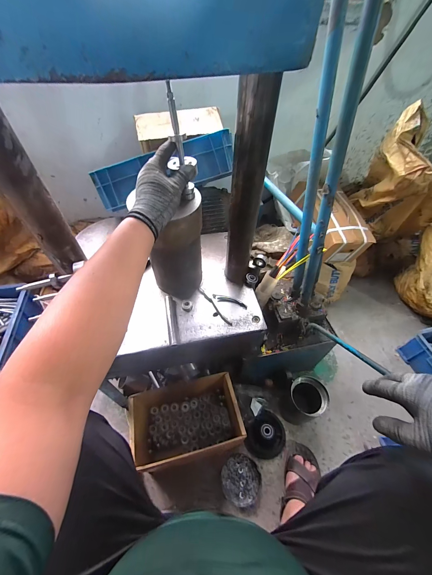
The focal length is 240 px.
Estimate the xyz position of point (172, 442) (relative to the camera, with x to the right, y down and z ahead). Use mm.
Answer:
(-143, 516, 793)

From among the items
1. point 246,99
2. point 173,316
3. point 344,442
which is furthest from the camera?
point 344,442

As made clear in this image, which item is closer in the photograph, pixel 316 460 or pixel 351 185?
pixel 316 460

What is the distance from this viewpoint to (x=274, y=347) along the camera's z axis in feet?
2.482

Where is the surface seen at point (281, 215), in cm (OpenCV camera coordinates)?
(30.8, -33.8, 111.5)

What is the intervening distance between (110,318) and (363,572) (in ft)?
1.657

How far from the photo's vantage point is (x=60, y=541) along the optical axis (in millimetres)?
361

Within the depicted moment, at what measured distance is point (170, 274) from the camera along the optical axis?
582 millimetres

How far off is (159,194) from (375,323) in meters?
1.189

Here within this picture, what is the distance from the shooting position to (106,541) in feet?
1.268

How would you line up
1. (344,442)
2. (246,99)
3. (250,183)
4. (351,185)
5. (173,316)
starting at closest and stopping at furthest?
(246,99)
(250,183)
(173,316)
(344,442)
(351,185)

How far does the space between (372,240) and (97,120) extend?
115.9 cm

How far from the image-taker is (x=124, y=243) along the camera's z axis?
331mm

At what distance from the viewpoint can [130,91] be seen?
0.796m

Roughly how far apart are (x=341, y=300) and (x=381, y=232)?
1.169 feet

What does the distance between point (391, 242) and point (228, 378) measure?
1116 millimetres

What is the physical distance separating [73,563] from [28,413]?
342 millimetres

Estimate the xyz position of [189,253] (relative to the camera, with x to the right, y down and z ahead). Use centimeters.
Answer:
(-6.1, -7.8, 55.4)

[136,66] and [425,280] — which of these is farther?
[425,280]

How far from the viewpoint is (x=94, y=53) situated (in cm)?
24.1

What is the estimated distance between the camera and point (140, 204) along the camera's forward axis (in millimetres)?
371

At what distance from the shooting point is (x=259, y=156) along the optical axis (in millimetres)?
420

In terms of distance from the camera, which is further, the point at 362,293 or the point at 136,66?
the point at 362,293
